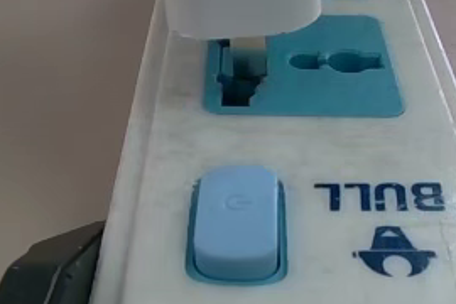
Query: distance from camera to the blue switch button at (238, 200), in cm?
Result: 9.1 centimetres
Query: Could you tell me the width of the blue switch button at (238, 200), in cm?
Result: 1.2 centimetres
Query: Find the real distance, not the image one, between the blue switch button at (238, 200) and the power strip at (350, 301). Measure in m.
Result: 0.021 metres
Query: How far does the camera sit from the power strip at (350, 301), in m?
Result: 0.079 metres
